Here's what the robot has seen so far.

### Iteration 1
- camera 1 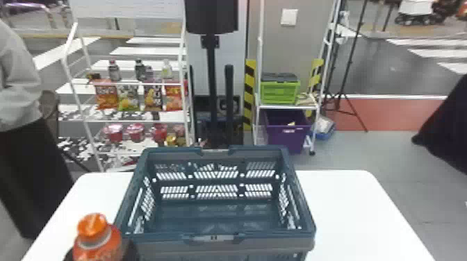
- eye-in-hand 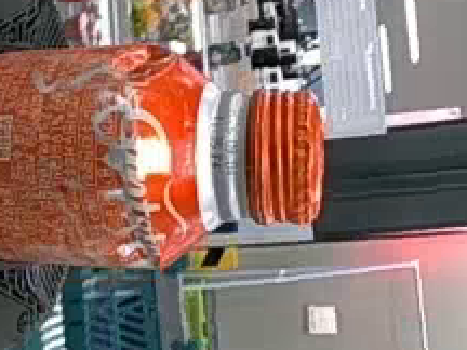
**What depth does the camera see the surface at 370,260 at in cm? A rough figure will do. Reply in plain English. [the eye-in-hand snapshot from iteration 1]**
Roughly 216 centimetres.

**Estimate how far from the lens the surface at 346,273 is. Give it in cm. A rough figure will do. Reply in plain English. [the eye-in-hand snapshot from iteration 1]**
200 centimetres from the camera.


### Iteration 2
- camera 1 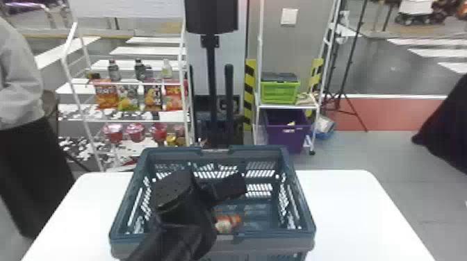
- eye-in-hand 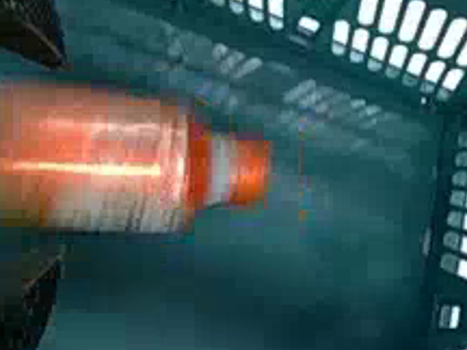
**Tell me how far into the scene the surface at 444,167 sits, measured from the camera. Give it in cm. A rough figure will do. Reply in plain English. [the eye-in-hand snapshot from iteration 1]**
Roughly 138 centimetres.

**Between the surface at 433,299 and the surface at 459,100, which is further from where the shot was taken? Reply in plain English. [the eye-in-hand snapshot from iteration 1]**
The surface at 459,100 is further away.

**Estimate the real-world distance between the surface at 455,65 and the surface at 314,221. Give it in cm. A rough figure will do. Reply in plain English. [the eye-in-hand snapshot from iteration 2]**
It comes to 13 centimetres.

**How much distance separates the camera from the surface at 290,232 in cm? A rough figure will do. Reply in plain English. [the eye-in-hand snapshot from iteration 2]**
Estimated at 29 centimetres.

